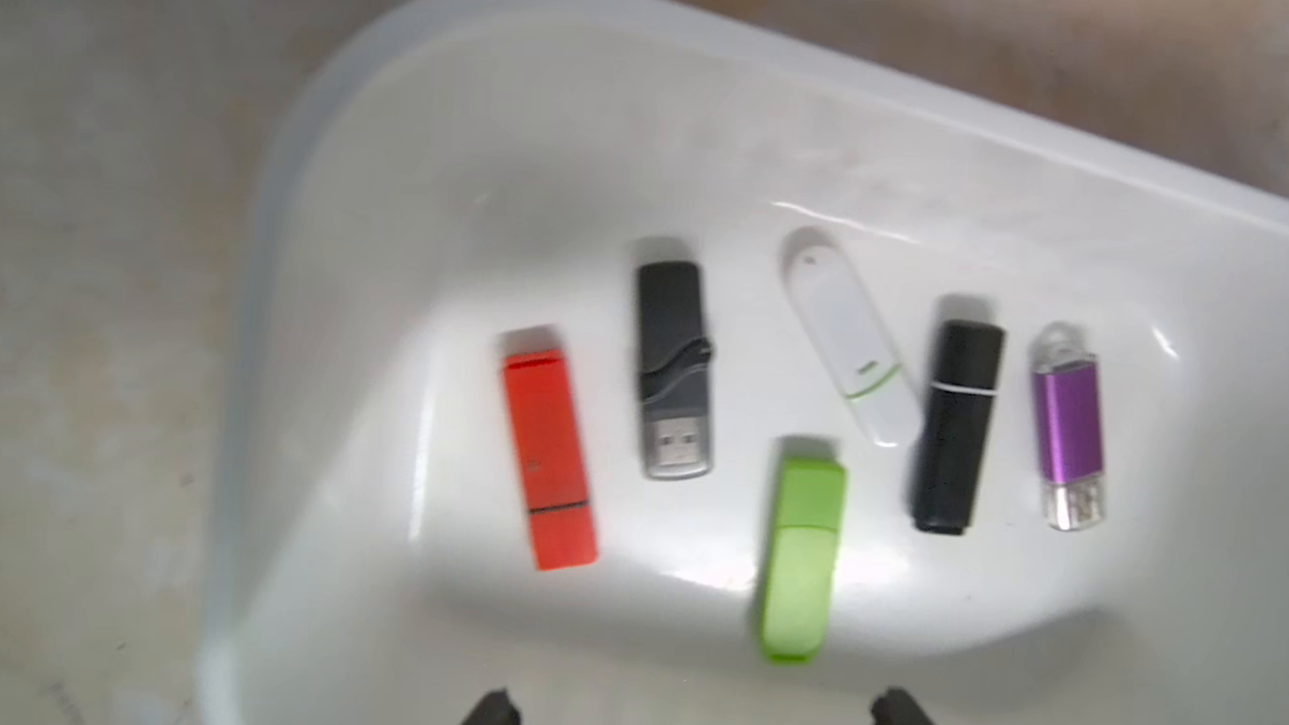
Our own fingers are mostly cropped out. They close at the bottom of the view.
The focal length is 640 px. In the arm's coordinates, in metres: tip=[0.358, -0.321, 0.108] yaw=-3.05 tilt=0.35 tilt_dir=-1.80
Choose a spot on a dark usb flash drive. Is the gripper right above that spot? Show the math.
Dark usb flash drive: at (969, 357)
Spot straight below the gripper: (684, 498)
Gap right in the image ≈ 0.079 m
Gap up in the image ≈ 0.038 m
Image right, in the arm's axes = (cos(yaw), sin(yaw)) = (cos(-3.05), sin(-3.05)) = (-0.996, -0.091)
Image up, in the arm's axes = (-sin(yaw), cos(yaw)) = (0.091, -0.996)
Move = gap right · image right + gap up · image up = 0.079 · (-0.996, -0.091) + 0.038 · (0.091, -0.996) = (-0.075, -0.045) m
Target = tip + move = (0.358, -0.321) + (-0.075, -0.045) = (0.283, -0.366) m
Length of the move = √((-0.075)² + (-0.045)²) = 0.087 m
Lined up (within 0.02 m)? 0.087 ≥ 0.02, so no
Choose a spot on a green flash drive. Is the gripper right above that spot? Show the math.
Green flash drive: at (809, 500)
Spot straight below the gripper: (684, 498)
Gap right in the image ≈ 0.034 m
Gap up in the image ≈ 0.000 m
Image right, in the arm's axes = (cos(yaw), sin(yaw)) = (cos(-3.05), sin(-3.05)) = (-0.996, -0.091)
Image up, in the arm's axes = (-sin(yaw), cos(yaw)) = (0.091, -0.996)
Move = gap right · image right + gap up · image up = 0.034 · (-0.996, -0.091) + 0.000 · (0.091, -0.996) = (-0.034, -0.003) m
Target = tip + move = (0.358, -0.321) + (-0.034, -0.003) = (0.324, -0.324) m
Length of the move = √((-0.034)² + (-0.003)²) = 0.034 m
Lined up (within 0.02 m)? 0.034 ≥ 0.02, so no
